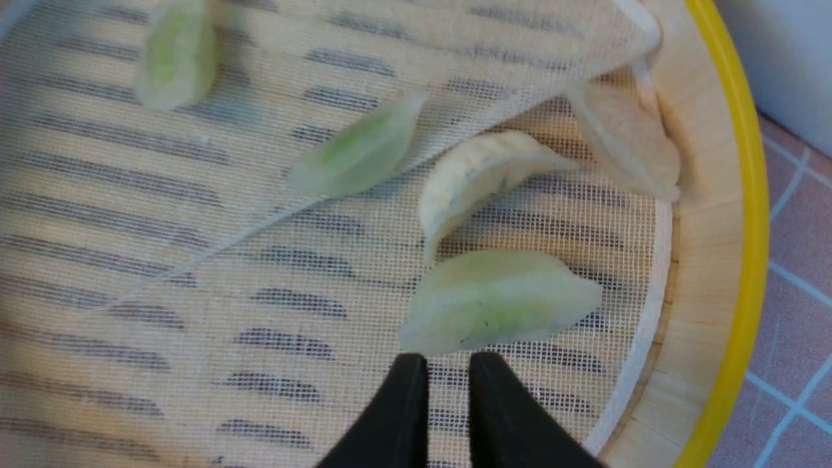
<question>I'm wondering whether the pale green dumpling @ column 498, row 296 is less wide than 4 centimetres. Reply YES or NO.</question>
<answer>YES</answer>
<question>Next: overall length of the pale green dumpling @ column 498, row 296. Report lengths in cm. Use a full sentence.</question>
<answer>At full length, the pale green dumpling @ column 498, row 296 measures close to 6.1 centimetres.</answer>
<question>Report the depth value at the pale green dumpling @ column 498, row 296. Report lengths in cm. Use a full sentence.</question>
<answer>The camera sees the pale green dumpling @ column 498, row 296 at a depth of 18.2 centimetres.</answer>
